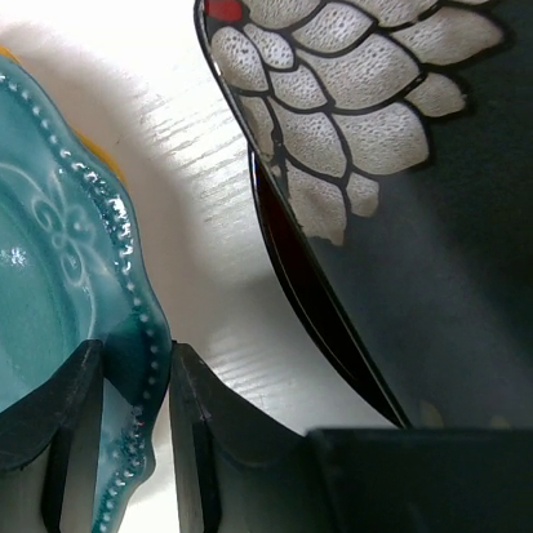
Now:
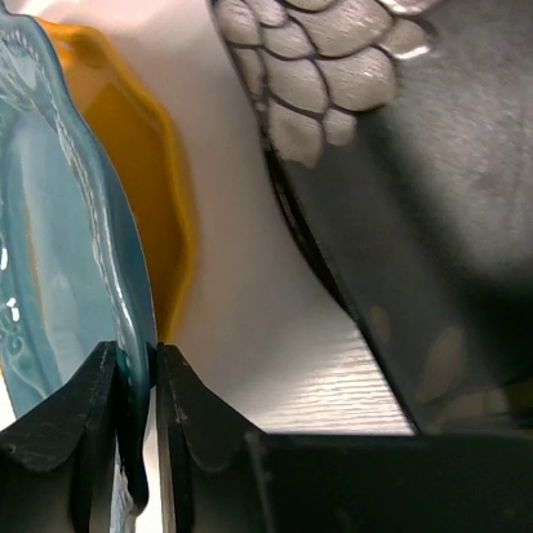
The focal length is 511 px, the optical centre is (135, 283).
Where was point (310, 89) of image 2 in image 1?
[328, 149]
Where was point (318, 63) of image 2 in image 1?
[334, 118]
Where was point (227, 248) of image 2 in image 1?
[186, 323]
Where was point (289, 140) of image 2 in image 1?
[312, 212]
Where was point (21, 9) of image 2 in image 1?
out of view
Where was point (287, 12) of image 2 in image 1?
[296, 53]
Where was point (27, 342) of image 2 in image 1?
out of view
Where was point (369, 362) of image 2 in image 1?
hidden
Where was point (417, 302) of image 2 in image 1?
[468, 394]
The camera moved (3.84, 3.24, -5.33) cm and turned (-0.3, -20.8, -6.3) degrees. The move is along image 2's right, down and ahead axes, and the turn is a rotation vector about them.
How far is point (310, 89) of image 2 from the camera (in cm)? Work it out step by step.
Same point in image 1: (328, 149)
Lens distortion: small
With the camera's turn undone = (328, 149) rotated by (0.3, 20.8, 6.3) degrees = (607, 151)
Parallax in x = 607 − 310 = 297 px
Pixels from centre = 607 − 135 = 472 px
Depth = (focal length × move right − pixels from centre × move ahead) / parallax = (511 × 3.84 − 472 × (-5.33)) / 297 = (1962.24 − (-2515.76)) / 297 = 4478 / 297 = 15.1 cm
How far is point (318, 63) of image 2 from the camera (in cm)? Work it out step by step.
Same point in image 1: (334, 118)
Lens distortion: small
With the camera's turn undone = (334, 118) rotated by (0.3, 20.8, 6.3) degrees = (621, 112)
Parallax in x = 621 − 318 = 303 px
Pixels from centre = 621 − 135 = 486 px
Depth = (focal length × move right − pixels from centre × move ahead) / parallax = (511 × 3.84 − 486 × (-5.33)) / 303 = (1962.24 − (-2590.38)) / 303 = 4552.62 / 303 = 15.0 cm
